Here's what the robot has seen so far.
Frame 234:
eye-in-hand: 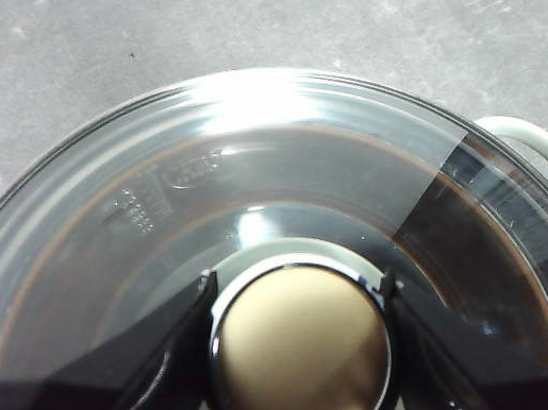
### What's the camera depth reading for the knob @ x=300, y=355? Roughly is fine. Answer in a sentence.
It's roughly 11 cm from the lens.

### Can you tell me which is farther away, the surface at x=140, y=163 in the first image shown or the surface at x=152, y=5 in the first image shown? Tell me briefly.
Probably the surface at x=152, y=5 in the first image shown.

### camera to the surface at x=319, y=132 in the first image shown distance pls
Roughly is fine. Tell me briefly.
20 cm from the camera.

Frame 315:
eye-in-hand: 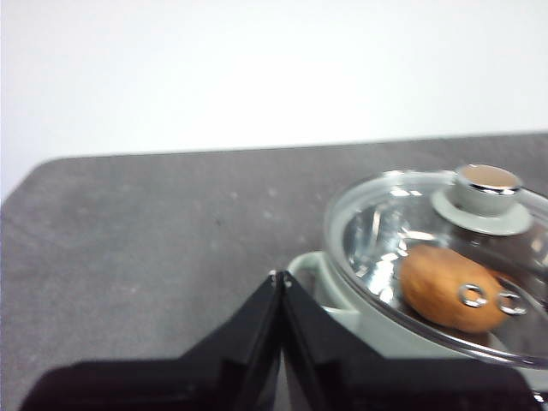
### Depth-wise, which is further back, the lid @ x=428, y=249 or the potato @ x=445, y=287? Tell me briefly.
The lid, I'd say.

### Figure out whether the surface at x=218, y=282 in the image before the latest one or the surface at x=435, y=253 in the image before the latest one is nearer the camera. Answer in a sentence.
The surface at x=218, y=282 in the image before the latest one is nearer the lens.

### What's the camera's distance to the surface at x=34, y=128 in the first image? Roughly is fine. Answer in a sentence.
The surface at x=34, y=128 in the first image sits about 35 cm away.

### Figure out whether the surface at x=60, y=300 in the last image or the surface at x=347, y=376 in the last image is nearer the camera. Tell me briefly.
the surface at x=347, y=376 in the last image

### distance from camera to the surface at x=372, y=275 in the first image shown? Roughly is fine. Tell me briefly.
18 cm.

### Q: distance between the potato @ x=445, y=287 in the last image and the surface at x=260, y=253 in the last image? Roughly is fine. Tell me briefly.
~26 cm

